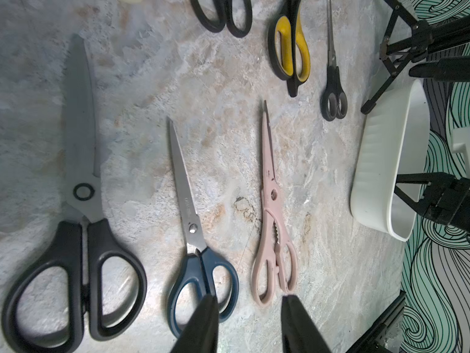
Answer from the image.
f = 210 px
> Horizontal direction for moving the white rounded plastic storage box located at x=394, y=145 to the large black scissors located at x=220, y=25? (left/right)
left
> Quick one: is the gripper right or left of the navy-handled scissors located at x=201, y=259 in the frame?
right
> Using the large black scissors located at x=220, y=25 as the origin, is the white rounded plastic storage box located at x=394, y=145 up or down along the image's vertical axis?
down
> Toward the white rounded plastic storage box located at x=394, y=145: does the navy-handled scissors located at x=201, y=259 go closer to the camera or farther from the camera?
farther
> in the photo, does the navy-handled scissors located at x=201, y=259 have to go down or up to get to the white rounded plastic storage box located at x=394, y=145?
up
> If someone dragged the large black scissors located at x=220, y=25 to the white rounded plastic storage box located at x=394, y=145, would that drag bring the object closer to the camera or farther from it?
farther
